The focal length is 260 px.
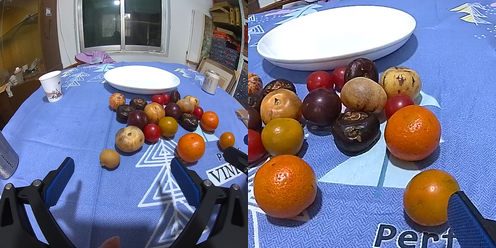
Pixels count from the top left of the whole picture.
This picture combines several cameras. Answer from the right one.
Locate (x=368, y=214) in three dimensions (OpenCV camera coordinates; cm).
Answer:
(-0.1, 6.5, 17.7)

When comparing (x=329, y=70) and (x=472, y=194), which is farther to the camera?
(x=329, y=70)

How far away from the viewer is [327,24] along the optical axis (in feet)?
1.548

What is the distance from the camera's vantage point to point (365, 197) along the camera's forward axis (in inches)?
7.33

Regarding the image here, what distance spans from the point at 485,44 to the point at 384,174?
1.032ft

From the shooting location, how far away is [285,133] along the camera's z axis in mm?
208

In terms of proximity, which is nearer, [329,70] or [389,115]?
[389,115]

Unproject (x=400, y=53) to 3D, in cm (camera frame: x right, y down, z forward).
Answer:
(4.4, -10.5, 37.1)

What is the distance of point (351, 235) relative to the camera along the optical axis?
6.46 inches

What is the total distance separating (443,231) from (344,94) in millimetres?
151

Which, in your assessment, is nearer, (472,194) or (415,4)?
(472,194)

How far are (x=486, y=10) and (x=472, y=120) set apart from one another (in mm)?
410

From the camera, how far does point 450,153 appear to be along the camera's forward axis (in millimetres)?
213

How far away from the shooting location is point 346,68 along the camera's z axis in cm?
29.4

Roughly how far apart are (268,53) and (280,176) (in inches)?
10.86

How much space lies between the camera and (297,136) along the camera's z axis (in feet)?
0.703

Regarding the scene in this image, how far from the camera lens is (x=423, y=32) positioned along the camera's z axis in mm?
435
